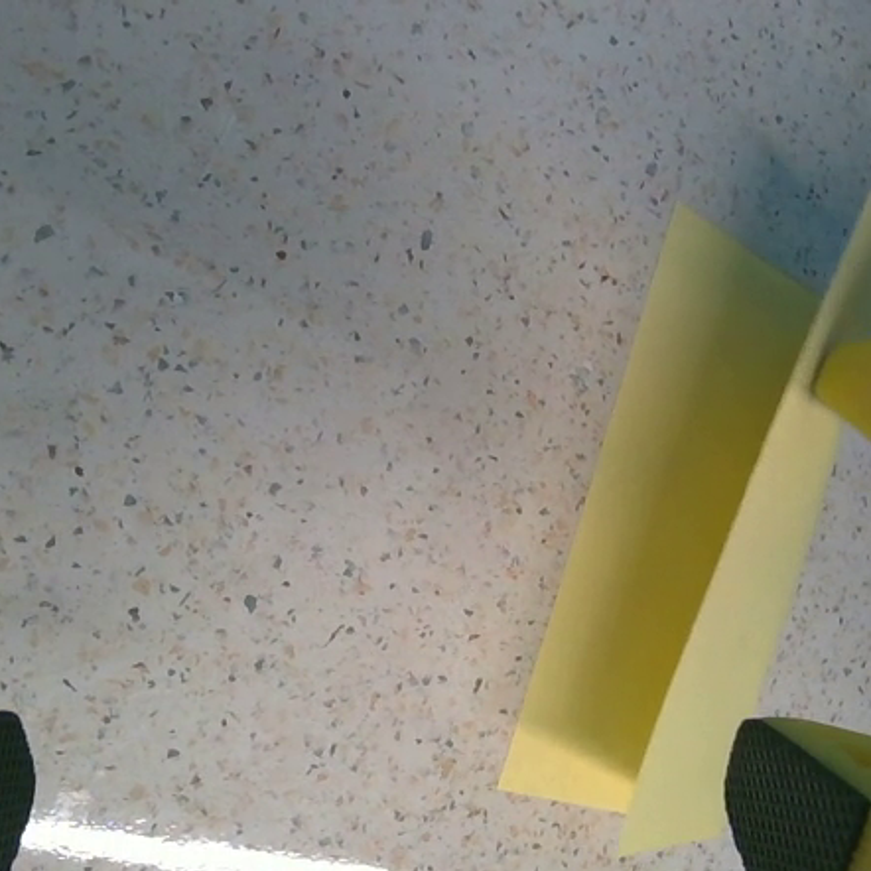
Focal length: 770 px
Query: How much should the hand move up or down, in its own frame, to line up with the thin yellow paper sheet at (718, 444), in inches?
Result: Down: 1.4 inches
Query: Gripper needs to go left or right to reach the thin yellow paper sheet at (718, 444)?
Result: Right
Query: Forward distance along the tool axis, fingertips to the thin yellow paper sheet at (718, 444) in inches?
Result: 6.5 inches
